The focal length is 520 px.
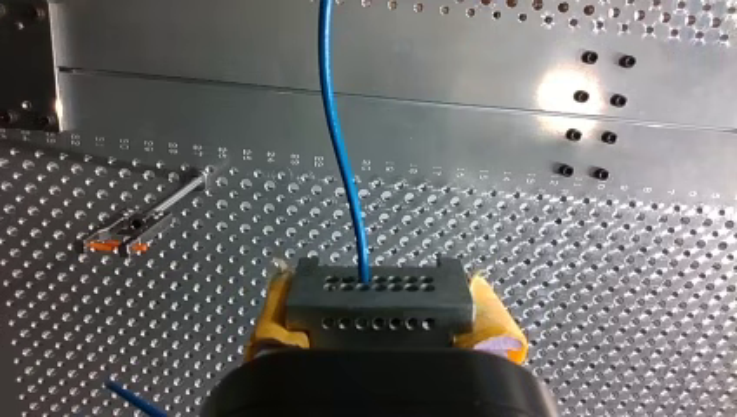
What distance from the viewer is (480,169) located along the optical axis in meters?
0.440

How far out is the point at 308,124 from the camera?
1.404ft

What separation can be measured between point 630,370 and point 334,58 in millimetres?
398

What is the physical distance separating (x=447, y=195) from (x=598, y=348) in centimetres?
21.2

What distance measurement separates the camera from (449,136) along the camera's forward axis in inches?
16.98

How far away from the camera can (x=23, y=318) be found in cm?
48.1

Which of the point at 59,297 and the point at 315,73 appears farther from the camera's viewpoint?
the point at 59,297

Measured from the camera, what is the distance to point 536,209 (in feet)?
1.481

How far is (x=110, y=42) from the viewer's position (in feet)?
1.337

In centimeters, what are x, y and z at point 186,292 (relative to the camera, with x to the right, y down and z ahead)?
(-16.6, 6.3, 47.4)

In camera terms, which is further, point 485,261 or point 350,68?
point 485,261

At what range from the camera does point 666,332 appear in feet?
1.609

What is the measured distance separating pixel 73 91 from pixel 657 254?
0.510 metres

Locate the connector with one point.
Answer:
(379,301)

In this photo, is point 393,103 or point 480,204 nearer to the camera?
point 393,103

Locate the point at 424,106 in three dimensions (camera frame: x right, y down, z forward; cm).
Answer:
(4.4, -9.4, 42.3)

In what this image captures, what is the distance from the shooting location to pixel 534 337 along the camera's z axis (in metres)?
0.491

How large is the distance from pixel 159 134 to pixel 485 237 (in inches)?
11.40
